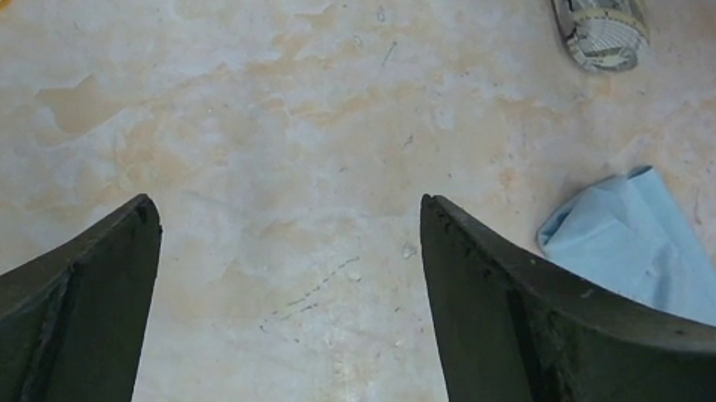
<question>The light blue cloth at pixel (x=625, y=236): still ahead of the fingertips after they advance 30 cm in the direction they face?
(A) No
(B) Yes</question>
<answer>A</answer>
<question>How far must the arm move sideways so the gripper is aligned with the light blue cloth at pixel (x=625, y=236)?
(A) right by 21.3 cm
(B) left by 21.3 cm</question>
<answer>A</answer>
